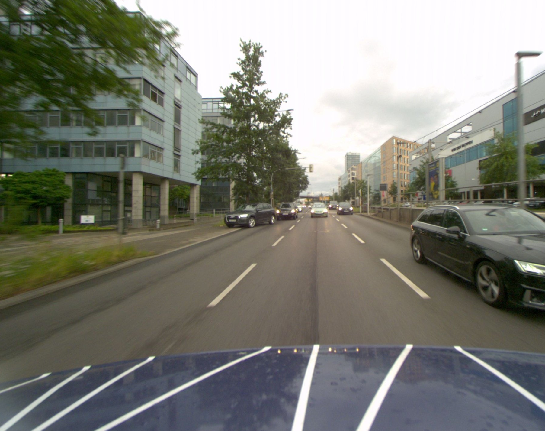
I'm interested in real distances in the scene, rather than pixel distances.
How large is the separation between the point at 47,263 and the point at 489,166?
144 feet

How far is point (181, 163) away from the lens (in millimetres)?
39280

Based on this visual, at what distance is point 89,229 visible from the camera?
29.2 metres

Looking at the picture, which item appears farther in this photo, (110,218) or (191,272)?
(110,218)

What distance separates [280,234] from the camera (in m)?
14.6

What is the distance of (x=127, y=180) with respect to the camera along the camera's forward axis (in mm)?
40296

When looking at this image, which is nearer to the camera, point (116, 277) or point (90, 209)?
point (116, 277)

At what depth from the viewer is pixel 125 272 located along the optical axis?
7701 millimetres

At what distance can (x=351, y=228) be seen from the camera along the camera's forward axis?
15798 mm

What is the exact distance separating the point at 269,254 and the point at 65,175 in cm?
3068

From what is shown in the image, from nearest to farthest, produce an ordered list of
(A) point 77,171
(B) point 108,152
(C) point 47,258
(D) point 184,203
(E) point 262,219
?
(C) point 47,258
(E) point 262,219
(A) point 77,171
(B) point 108,152
(D) point 184,203

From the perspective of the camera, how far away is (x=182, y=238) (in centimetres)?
1524

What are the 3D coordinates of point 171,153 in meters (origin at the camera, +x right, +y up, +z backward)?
(-12.20, 7.72, -36.76)

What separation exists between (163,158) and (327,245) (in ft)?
98.3

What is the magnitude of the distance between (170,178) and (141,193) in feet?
19.0

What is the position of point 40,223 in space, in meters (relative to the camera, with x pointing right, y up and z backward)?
(-22.02, -0.70, -30.99)

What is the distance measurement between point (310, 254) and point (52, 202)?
101 ft

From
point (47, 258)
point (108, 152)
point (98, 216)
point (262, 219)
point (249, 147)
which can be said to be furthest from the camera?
point (108, 152)

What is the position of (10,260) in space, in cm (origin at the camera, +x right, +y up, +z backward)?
(-514, -89, -651)

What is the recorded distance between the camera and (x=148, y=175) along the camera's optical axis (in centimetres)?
3537

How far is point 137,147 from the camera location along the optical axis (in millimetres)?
32254

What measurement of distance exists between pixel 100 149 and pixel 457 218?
40698 mm
